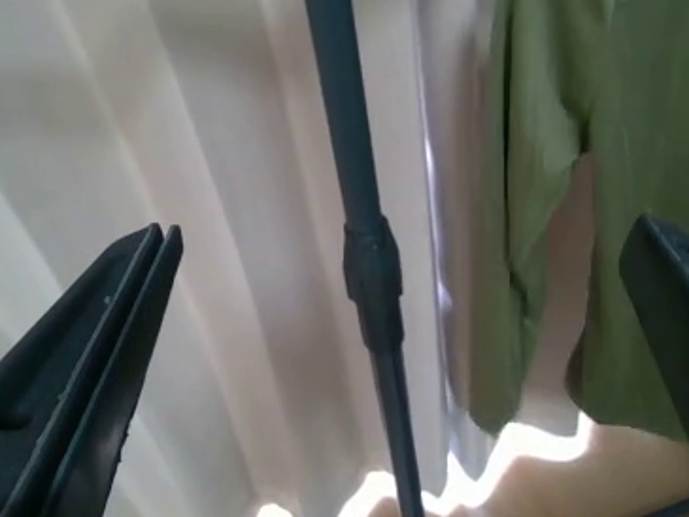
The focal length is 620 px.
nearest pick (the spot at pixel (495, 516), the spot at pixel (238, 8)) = The spot at pixel (238, 8)
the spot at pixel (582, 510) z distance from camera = 97.1 cm
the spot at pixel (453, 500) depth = 101.6 cm
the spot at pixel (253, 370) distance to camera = 66.0 cm
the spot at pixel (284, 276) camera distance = 60.5 cm
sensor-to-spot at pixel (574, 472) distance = 101.6 cm
